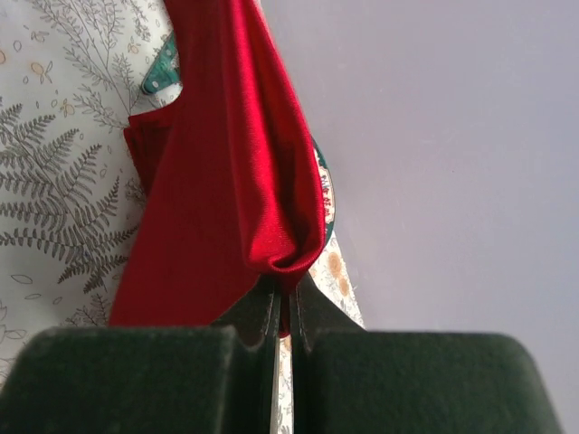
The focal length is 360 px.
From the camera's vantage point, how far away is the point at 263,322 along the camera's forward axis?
0.269 ft

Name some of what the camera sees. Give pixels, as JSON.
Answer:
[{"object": "cloth", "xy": [226, 163]}]

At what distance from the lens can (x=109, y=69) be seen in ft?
1.024

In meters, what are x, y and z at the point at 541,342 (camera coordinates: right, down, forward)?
(0.334, 0.161, 0.466)

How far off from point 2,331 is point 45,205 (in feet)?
0.282

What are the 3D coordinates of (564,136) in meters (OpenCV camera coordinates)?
(0.308, -0.095, 0.394)

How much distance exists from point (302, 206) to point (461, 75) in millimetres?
410

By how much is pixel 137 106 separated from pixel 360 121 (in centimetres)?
31.3

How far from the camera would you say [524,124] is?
0.412 metres

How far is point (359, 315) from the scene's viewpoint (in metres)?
0.587

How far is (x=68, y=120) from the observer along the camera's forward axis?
27.4 cm

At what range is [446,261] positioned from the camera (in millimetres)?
506

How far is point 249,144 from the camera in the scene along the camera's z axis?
133mm

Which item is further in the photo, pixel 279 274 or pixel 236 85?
pixel 236 85

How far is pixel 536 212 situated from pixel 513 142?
0.295 feet

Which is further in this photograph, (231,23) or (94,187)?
(94,187)

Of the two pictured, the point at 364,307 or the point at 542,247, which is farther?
the point at 364,307

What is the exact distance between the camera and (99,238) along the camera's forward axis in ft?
0.905
